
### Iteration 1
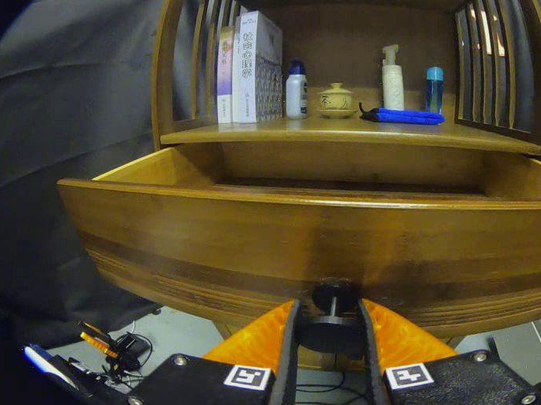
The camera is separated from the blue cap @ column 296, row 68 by 44 centimetres.
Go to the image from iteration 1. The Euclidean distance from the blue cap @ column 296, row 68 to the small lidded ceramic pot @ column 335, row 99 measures 11 centimetres.
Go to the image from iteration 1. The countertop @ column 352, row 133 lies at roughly 27 centimetres from the camera.

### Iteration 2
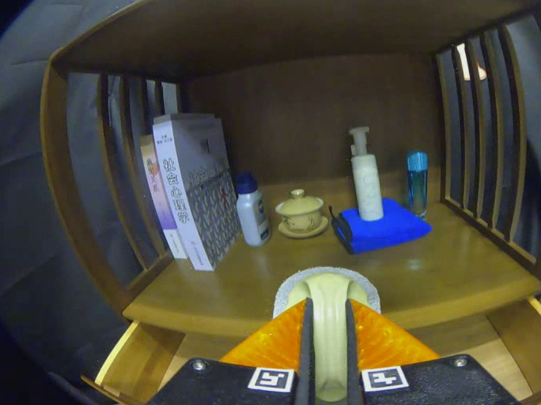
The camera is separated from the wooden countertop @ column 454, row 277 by 24 centimetres.

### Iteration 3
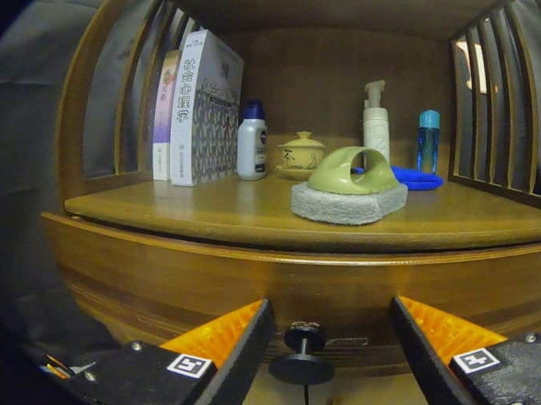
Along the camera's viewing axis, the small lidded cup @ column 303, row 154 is 37 centimetres out.
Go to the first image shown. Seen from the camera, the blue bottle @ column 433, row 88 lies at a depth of 40 centimetres.
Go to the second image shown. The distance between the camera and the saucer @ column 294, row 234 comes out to 42 centimetres.
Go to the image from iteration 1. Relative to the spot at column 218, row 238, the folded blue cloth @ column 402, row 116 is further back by 23 centimetres.
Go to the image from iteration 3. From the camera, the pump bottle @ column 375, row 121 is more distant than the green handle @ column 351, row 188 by 19 centimetres.
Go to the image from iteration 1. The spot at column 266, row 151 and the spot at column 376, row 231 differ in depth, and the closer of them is the spot at column 376, row 231.
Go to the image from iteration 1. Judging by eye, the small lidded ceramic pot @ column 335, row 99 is 45 centimetres from the camera.
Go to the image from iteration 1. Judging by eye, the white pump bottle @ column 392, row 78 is 43 centimetres from the camera.
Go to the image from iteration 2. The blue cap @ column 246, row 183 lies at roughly 40 centimetres from the camera.
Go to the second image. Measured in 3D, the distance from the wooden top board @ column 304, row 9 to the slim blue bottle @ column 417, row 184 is 35 centimetres.
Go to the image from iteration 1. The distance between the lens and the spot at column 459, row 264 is 12 centimetres.
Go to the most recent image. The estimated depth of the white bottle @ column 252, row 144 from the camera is 37 centimetres.
